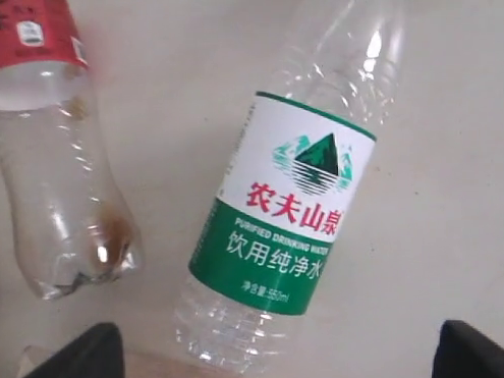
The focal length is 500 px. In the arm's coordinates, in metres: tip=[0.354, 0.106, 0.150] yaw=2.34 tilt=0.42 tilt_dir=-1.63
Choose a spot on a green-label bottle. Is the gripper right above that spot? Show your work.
Green-label bottle: at (289, 205)
Spot straight below the gripper: (359, 271)
Offset right in the picture ≈ -0.023 m
Offset up in the picture ≈ 0.035 m
Picture right, in the arm's axes = (cos(yaw), sin(yaw)) = (cos(2.34), sin(2.34)) = (-0.696, 0.718)
Picture up, in the arm's axes = (-sin(yaw), cos(yaw)) = (-0.718, -0.696)
Move = offset right × picture right + offset up × picture up = -0.023 × (-0.696, 0.718) + 0.035 × (-0.718, -0.696) = (-0.009, -0.041) m
Goal = tip + move = (0.354, 0.106) + (-0.009, -0.041) = (0.345, 0.065) m
Length of the move = √((-0.009)² + (-0.041)²) = 0.042 m
Lined up (within 0.02 m)? 0.042 ≥ 0.02, so no
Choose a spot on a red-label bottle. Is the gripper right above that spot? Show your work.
Red-label bottle: at (53, 164)
Spot straight below the gripper: (359, 271)
Offset right in the picture ≈ -0.183 m
Offset up in the picture ≈ 0.055 m
Picture right, in the arm's axes = (cos(yaw), sin(yaw)) = (cos(2.34), sin(2.34)) = (-0.696, 0.718)
Picture up, in the arm's axes = (-sin(yaw), cos(yaw)) = (-0.718, -0.696)
Move = offset right × picture right + offset up × picture up = -0.183 × (-0.696, 0.718) + 0.055 × (-0.718, -0.696) = (0.088, -0.170) m
Goal = tip + move = (0.354, 0.106) + (0.088, -0.170) = (0.442, -0.064) m
Length of the move = √(0.088² + (-0.170)²) = 0.191 m
Lined up (within 0.02 m)? 0.191 ≥ 0.02, so no
